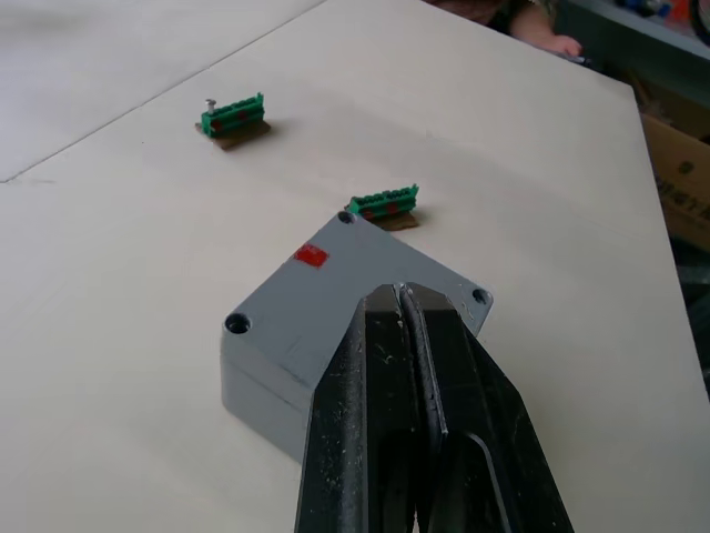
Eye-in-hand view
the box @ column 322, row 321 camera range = 0.141 m
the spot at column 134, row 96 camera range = 0.283 m
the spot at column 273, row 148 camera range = 0.287 m
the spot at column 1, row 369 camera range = 0.155 m
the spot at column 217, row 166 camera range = 0.261 m
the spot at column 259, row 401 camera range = 0.148 m
